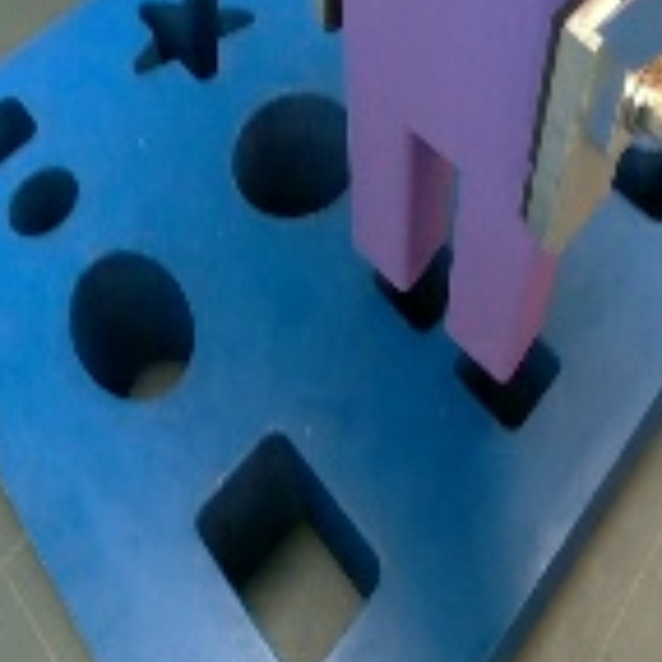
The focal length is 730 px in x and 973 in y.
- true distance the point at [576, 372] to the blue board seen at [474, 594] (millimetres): 55
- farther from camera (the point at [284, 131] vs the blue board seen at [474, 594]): point at [284, 131]
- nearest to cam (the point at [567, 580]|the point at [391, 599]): point at [391, 599]
